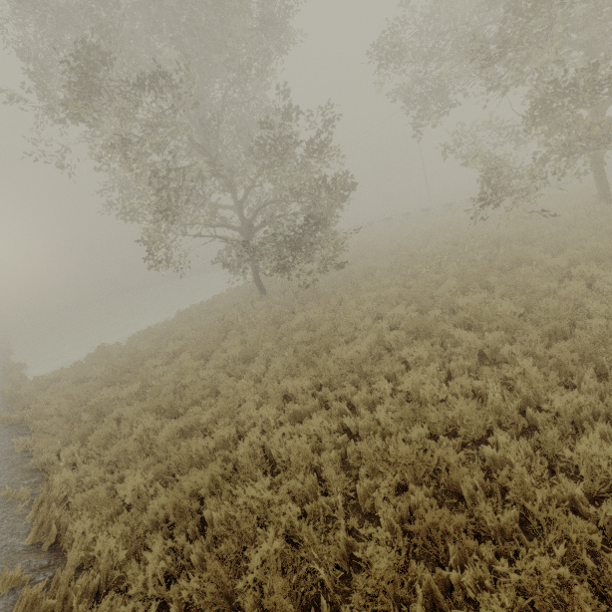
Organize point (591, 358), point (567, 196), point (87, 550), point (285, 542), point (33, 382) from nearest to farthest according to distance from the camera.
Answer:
point (285, 542)
point (87, 550)
point (591, 358)
point (33, 382)
point (567, 196)

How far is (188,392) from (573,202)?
19285 mm

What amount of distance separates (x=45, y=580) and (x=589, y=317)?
10.2m

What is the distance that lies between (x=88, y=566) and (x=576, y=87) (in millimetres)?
15304

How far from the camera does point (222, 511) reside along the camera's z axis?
4.68m

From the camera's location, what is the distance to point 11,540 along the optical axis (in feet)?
17.2

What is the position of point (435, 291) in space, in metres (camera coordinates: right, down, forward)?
(4.06, -0.46, 10.01)

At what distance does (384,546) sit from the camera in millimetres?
3588

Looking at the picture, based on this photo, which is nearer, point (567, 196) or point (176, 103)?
point (176, 103)

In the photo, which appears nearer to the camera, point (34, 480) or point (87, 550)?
point (87, 550)

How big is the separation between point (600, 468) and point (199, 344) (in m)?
12.0

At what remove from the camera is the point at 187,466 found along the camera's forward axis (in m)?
6.12

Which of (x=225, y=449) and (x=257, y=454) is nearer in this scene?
(x=257, y=454)

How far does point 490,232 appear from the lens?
15.6 m

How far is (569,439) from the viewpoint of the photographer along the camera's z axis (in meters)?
4.13

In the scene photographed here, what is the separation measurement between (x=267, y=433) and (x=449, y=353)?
426 cm

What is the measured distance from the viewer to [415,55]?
52.8 ft

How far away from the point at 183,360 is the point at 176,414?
13.2 ft

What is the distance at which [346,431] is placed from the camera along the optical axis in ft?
19.7

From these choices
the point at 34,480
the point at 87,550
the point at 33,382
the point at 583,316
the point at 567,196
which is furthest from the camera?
the point at 567,196

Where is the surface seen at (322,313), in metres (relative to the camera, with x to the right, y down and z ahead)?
(0.61, 0.27, 11.81)

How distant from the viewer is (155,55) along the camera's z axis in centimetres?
1329

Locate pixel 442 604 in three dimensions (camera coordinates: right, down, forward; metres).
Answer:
(1.32, 2.90, 3.15)
